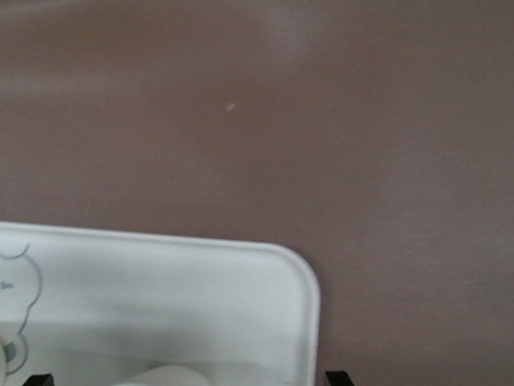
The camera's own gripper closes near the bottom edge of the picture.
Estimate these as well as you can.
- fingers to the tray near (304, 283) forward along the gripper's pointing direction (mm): 116
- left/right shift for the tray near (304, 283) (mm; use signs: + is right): +65
